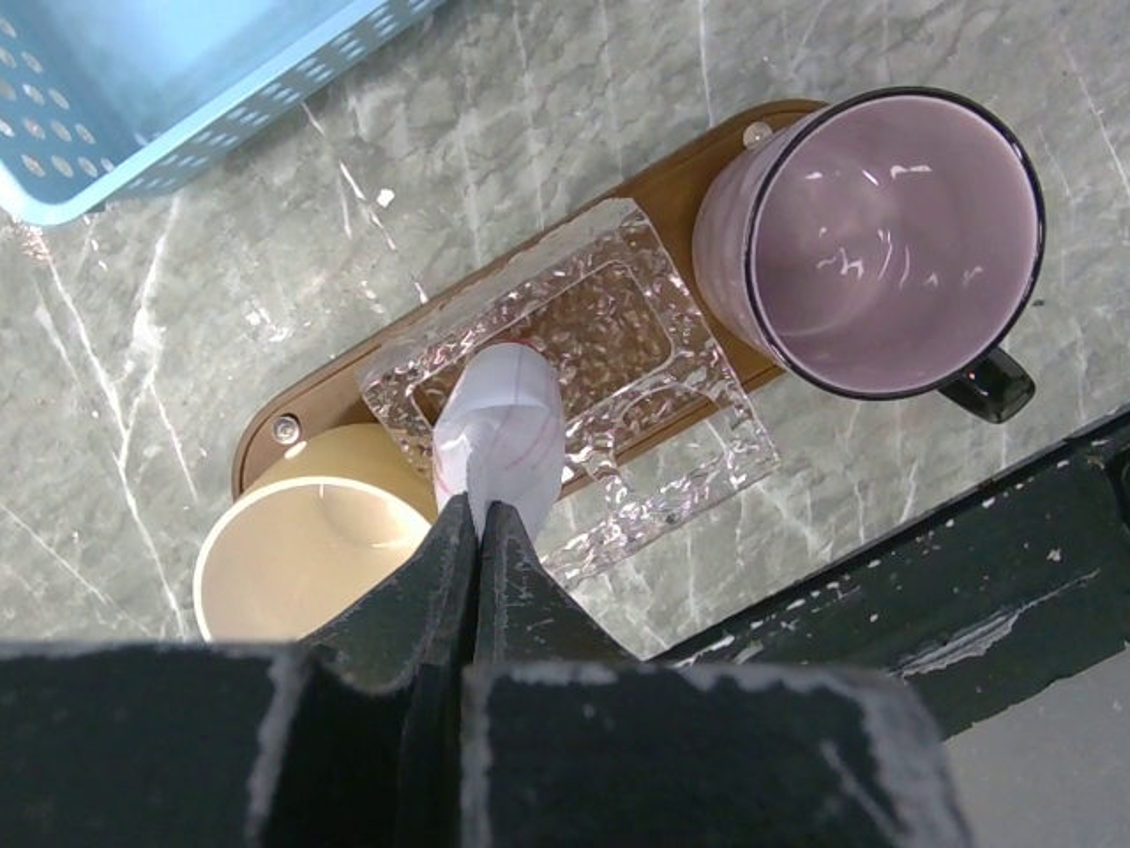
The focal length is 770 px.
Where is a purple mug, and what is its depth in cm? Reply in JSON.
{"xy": [867, 228], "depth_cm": 29.4}
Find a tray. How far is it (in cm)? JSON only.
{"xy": [322, 398], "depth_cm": 31.6}
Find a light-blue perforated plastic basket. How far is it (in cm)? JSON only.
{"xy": [99, 96], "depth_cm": 30.4}
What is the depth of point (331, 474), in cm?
22.1
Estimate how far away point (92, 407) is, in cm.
34.2
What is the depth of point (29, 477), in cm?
35.0
